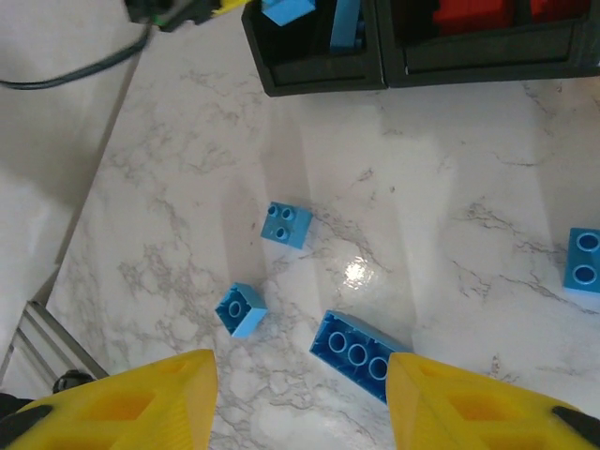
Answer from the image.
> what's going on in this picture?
a yellow gripper is over a white marbled surface with some toy building bricks scattered on it and dark bins at the top.
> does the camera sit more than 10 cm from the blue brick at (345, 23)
yes
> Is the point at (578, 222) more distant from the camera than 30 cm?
no
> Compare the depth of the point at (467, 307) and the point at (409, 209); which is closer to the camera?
Pretty sure it's the point at (467, 307).
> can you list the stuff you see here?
blue bricks, red pieces, dark bins, a black cable, yellow gripper fingers and a marbled tabletop.
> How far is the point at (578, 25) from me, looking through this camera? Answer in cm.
Its depth is about 18.2 cm.
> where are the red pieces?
in a dark bin
